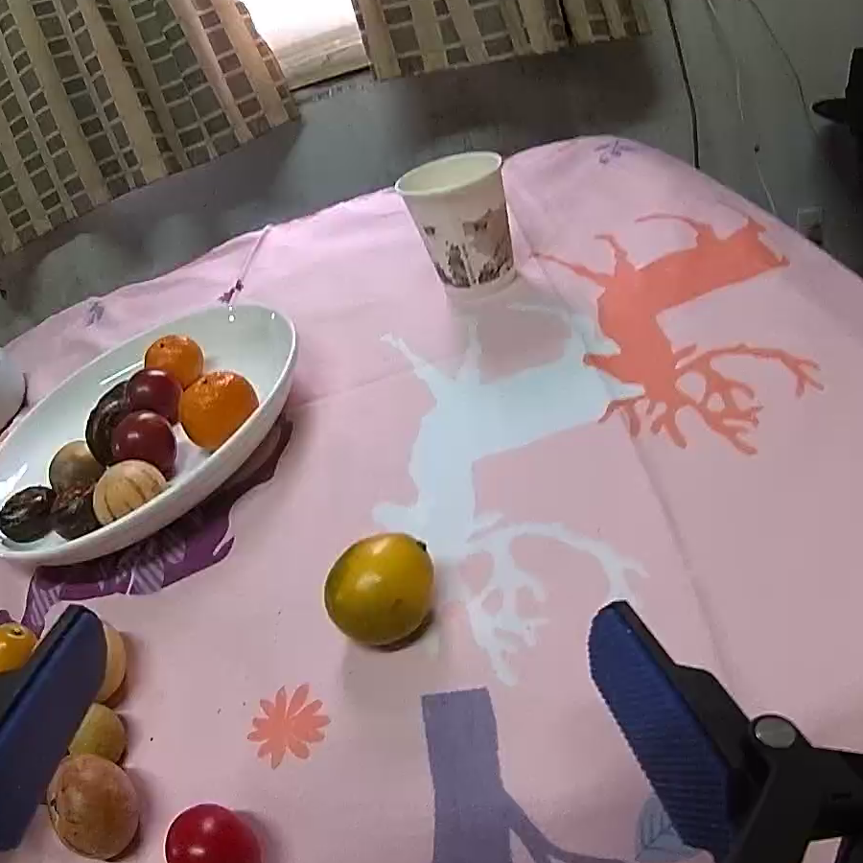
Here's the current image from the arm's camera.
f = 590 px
Going left to right through the image, is the red tomato located at (212, 849) the first of the paper cup located at (456, 203) and the red tomato located at (212, 849) you would count?
Yes
If this photo were flipped horizontally, which side of the red tomato located at (212, 849) would the paper cup located at (456, 203) appear on, left or right?
Left
To centre the white plate located at (249, 342) in a zoomed-in view, which direction should the view window pan, left or right?
Left
If the paper cup located at (456, 203) and the red tomato located at (212, 849) were each laid flat in a case, which would need the shorter case, the red tomato located at (212, 849) or the paper cup located at (456, 203)?
The red tomato
If someone denied that the red tomato located at (212, 849) is farther from the camera than the paper cup located at (456, 203), would they be wrong or right?
Right
If objects were handed over in order from the top of the image to the bottom, which of the yellow fruit located at (383, 576) or the tan fruit located at (95, 805) would be handed over first?
The yellow fruit
